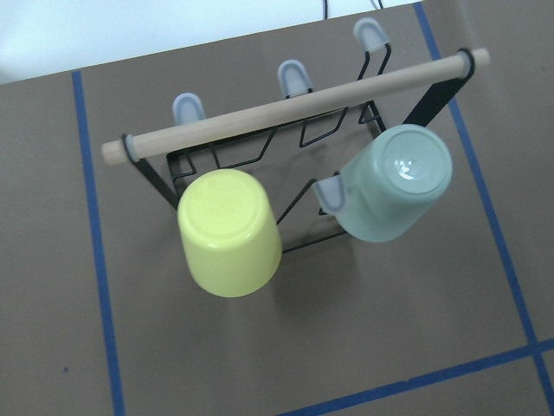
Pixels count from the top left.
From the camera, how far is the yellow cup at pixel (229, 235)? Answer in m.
0.247 metres
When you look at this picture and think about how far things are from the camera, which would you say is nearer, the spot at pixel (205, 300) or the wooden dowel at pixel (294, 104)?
The wooden dowel at pixel (294, 104)
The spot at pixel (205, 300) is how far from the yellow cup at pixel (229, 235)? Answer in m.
0.174 metres
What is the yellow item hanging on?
The black wire rack
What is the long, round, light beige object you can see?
It is a wooden dowel.
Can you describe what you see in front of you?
A black wire rack with a wooden rod across it and pale-tipped hooks sits on a gray surface marked with blue lines. A yellow cup and a pale mint cup are upside down on the rack. A bright white area is visible along the top edge.
